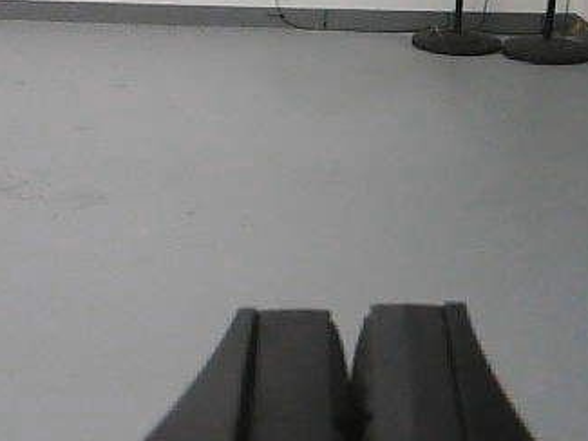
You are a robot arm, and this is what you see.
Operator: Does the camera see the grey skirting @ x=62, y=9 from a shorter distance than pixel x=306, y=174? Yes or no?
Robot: no
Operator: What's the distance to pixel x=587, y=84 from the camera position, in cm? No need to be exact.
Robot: Its depth is about 332 cm.
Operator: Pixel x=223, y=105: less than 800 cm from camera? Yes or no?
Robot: yes
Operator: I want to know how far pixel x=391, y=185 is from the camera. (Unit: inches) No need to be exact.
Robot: 96 in or so.
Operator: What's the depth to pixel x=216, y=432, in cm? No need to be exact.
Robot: Its depth is about 11 cm.
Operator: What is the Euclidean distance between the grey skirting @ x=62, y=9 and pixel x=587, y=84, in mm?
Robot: Close to 2338 mm.
